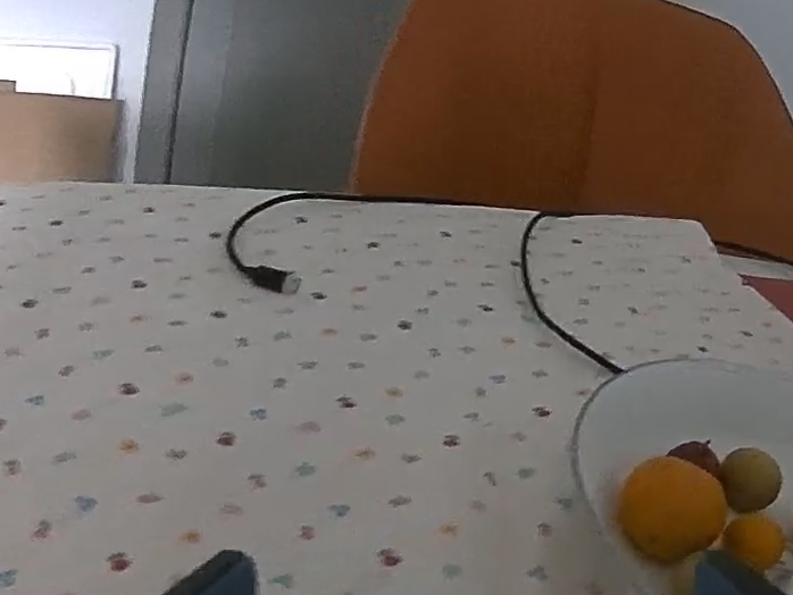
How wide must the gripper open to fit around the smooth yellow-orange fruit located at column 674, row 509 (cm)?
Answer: Around 4.0 cm across.
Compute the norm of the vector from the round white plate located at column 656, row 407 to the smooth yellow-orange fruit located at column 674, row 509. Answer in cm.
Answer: 6.8 cm
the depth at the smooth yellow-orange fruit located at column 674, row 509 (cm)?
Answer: About 29.0 cm.
